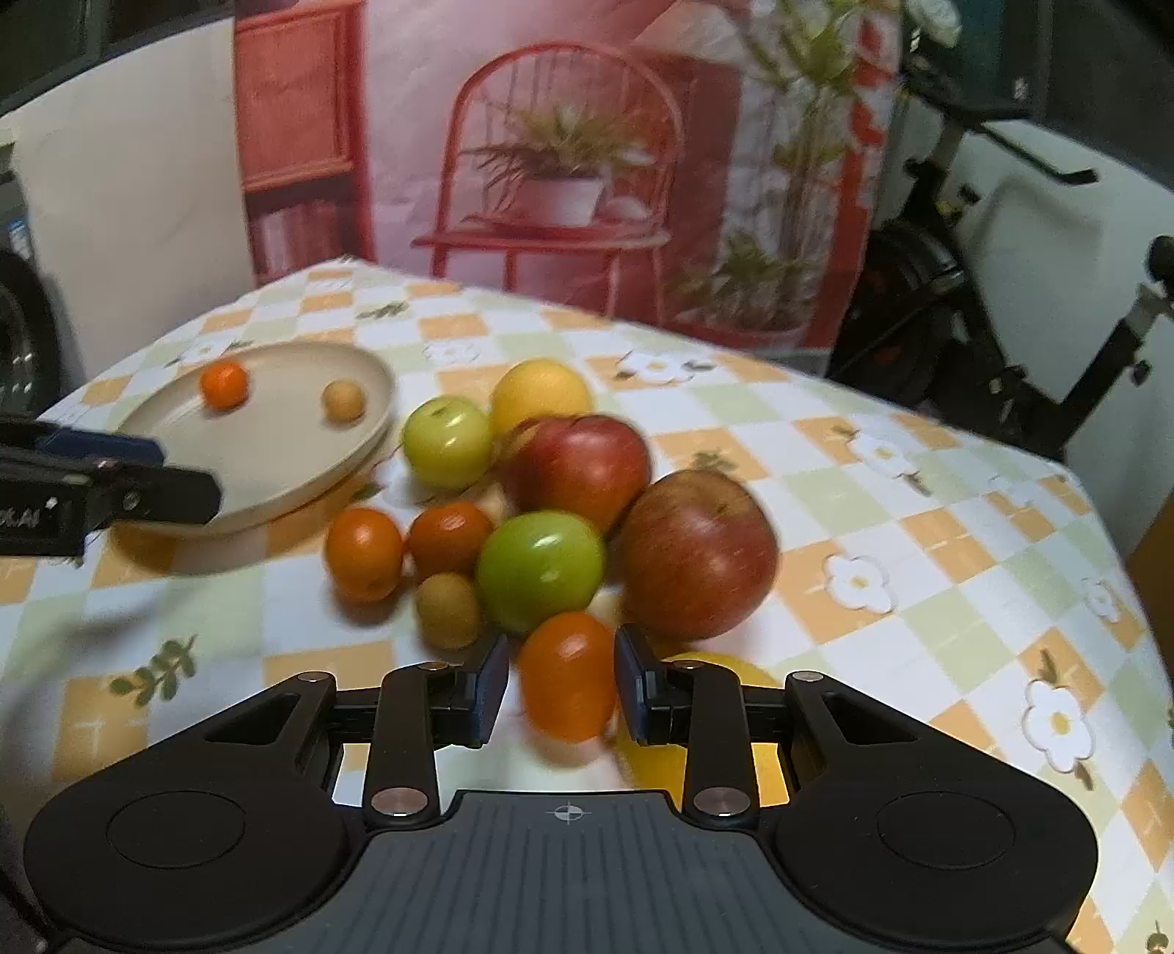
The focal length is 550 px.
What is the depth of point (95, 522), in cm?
10.9
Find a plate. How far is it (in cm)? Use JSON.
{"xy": [275, 452], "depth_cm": 28.7}
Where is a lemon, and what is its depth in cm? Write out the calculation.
Location: (540, 385)
Edges: (490, 403), (583, 380)
Size in the image = √((583 − 490)² + (403 − 380)²) = 96 px
True size ≈ 4.8 cm
Depth = focal length × true size / size in the image = 550 × 4.8 / 96 = 27.5 cm
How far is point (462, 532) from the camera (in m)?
0.214
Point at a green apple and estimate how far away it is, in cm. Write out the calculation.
Location: (540, 564)
Edges: (480, 593), (600, 540)
Size in the image = √((600 − 480)² + (593 − 540)²) = 131 px
True size ≈ 4.8 cm
Depth = focal length × true size / size in the image = 550 × 4.8 / 131 = 20.2 cm
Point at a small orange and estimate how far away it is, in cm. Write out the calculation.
Location: (365, 544)
Edges: (363, 507), (363, 602)
Size in the image = 602 − 507 = 95 px
True size ≈ 3.8 cm
Depth = focal length × true size / size in the image = 550 × 3.8 / 95 = 22.0 cm
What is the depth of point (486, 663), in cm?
11.3
